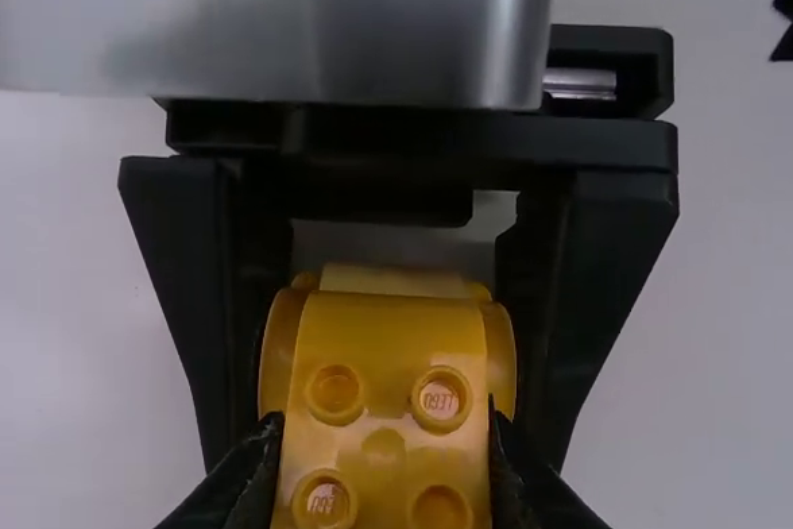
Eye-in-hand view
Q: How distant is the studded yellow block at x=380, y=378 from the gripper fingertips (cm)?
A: 1.6 cm from the fingertips.
